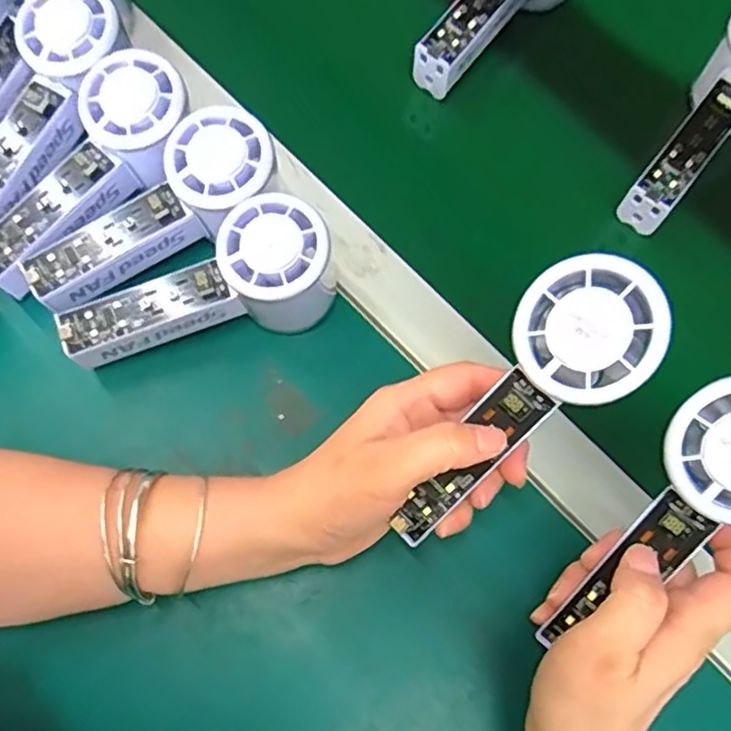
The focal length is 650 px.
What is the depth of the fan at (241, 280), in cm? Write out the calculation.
Edge pixels: (54, 319), (334, 269)
Real size ~ 15.5 cm
Size in the image = sqrt((334 - 54)**2 + (319 - 269)**2) = 284 px
Distance from the camera = focal length * real size / size in the image = 650 * 15.5 / 284 = 35.5 cm
